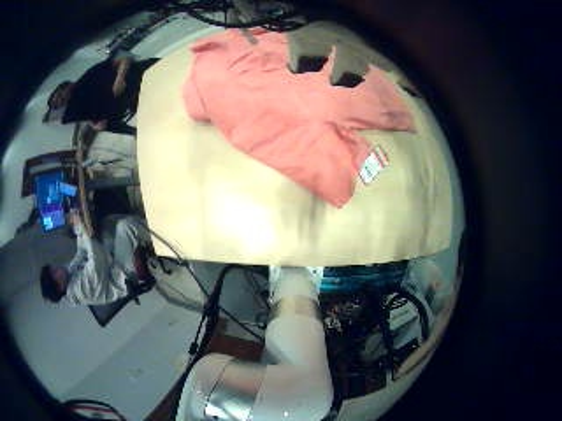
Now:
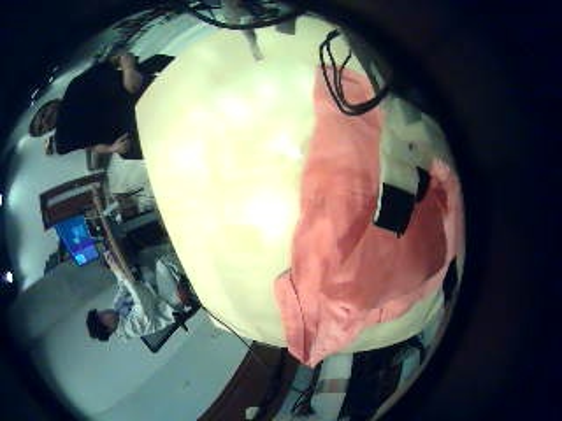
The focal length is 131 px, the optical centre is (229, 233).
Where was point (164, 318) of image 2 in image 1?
[116, 286]
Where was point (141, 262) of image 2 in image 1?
[103, 226]
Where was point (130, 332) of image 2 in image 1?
[79, 293]
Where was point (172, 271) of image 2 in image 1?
[132, 233]
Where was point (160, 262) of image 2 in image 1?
[121, 222]
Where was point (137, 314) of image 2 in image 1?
[89, 272]
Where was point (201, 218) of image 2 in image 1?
[164, 121]
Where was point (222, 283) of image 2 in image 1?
[166, 174]
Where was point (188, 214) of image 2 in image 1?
[157, 122]
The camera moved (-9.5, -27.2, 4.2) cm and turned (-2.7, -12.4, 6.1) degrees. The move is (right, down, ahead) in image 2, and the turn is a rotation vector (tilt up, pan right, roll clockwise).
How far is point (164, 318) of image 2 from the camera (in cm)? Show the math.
In image 1: (116, 286)
Lens distortion: too large to triangulate
Estimated depth ≈ 94.4 cm
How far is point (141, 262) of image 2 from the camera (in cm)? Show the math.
In image 1: (103, 226)
Lens distortion: too large to triangulate
Estimated depth ≈ 111.2 cm
